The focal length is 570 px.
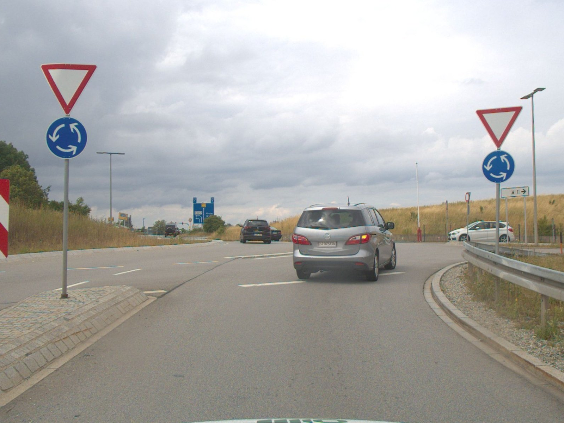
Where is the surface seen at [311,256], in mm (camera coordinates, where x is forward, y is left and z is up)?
(11446, -598, -852)

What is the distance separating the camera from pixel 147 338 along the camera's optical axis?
6.58 metres

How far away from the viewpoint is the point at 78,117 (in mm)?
8379

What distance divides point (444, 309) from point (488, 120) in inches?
159

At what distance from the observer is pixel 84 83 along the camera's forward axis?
826 centimetres

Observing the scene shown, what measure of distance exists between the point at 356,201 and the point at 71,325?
23.3 ft

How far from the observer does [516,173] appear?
1098cm

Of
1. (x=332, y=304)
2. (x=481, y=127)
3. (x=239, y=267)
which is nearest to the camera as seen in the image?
(x=332, y=304)

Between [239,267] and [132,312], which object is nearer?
[132,312]

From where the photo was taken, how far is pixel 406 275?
42.5 ft

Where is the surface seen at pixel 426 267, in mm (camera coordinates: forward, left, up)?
(14678, -3708, -1379)

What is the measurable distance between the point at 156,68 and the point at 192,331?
375 centimetres

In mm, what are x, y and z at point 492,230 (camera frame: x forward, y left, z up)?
(39008, -14344, -1226)

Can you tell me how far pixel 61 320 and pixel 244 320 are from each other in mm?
2415

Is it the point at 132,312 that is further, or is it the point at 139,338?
the point at 132,312

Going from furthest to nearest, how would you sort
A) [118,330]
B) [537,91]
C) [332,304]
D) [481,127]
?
[481,127], [537,91], [332,304], [118,330]

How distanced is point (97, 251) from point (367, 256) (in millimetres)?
14965

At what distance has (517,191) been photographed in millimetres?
30698

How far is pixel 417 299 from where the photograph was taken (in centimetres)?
960

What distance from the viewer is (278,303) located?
9.09m

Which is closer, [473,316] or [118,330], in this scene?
[118,330]

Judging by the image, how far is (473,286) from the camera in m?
9.53

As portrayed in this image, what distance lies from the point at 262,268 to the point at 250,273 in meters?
1.65
